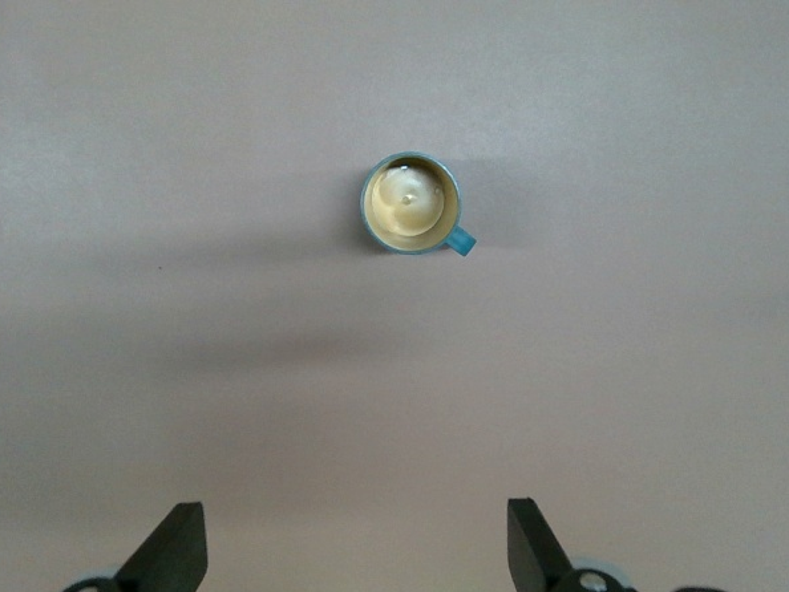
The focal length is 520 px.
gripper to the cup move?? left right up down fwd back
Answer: Right by 33 mm / up by 145 mm / forward by 363 mm
